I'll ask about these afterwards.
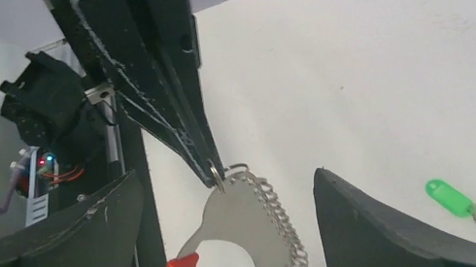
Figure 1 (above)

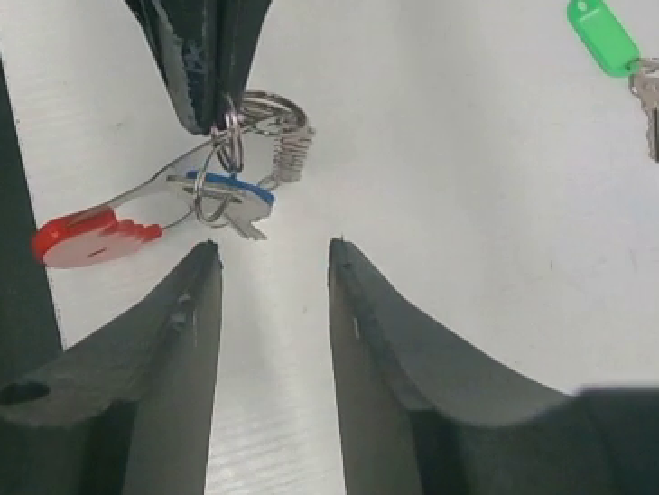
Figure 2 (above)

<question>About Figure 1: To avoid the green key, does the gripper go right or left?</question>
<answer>left</answer>
